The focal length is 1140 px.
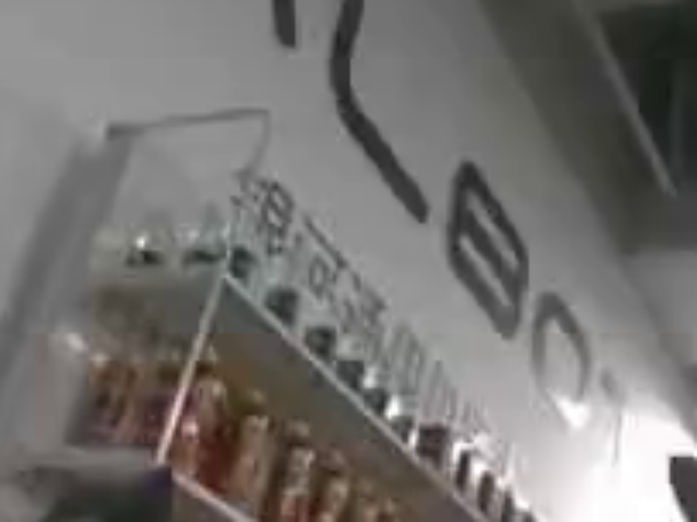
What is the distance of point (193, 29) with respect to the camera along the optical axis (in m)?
2.400

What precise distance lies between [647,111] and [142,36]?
3.065 m

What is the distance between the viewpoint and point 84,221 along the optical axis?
6.622 feet

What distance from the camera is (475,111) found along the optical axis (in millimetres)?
3640

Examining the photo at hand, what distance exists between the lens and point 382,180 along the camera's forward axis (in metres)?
3.093

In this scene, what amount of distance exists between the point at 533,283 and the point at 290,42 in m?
1.621

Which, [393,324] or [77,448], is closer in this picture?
[77,448]

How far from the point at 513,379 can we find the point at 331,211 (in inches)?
49.14

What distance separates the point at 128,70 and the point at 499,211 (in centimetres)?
182.5

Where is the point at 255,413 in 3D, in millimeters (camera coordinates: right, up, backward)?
(-164, -269, -2034)

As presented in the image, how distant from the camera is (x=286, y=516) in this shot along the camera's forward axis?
210.4 cm

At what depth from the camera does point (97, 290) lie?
1924mm

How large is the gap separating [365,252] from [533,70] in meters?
1.410

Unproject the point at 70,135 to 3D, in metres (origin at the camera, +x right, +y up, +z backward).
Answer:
(-0.507, 0.229, -2.080)

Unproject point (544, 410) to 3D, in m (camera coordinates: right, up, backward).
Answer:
(0.697, -0.529, -4.064)

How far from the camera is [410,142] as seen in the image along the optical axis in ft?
10.640

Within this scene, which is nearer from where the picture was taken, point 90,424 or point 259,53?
point 90,424

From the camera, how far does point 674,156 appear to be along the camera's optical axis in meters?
4.951

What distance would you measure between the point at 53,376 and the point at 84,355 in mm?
68

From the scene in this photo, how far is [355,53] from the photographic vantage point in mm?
2982
